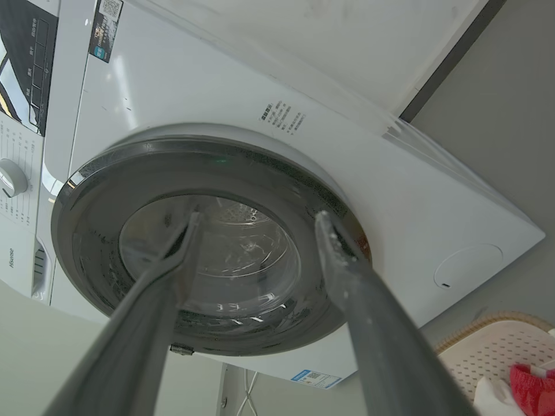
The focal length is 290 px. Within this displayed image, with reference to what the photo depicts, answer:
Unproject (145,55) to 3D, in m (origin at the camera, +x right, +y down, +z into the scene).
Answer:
(-0.147, -0.170, 0.301)

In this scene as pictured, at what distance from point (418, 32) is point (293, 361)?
0.973 metres

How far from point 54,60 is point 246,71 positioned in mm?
227

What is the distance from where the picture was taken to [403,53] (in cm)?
87.5

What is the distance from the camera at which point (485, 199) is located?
0.452m

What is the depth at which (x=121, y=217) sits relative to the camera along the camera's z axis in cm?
40.3

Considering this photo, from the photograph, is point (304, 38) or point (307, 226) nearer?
point (307, 226)

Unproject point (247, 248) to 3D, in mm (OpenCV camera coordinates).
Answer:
(-60, 76, 543)

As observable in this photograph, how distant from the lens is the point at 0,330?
98.7 centimetres

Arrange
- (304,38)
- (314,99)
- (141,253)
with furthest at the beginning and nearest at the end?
(304,38), (141,253), (314,99)

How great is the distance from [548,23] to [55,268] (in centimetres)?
118.4

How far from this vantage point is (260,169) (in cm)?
33.1

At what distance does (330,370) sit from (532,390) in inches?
17.24

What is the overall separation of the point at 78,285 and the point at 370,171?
512mm

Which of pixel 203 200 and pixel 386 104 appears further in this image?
pixel 386 104

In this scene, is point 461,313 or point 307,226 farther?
point 461,313

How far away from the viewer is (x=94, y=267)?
0.458m

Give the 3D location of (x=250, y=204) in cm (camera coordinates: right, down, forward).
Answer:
(-3.9, -0.6, 39.1)

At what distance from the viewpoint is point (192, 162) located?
32.6 centimetres

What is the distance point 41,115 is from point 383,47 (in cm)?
88.8

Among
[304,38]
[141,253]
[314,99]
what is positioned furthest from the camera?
[304,38]

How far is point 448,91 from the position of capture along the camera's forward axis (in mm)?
892

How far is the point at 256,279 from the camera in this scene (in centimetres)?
58.1
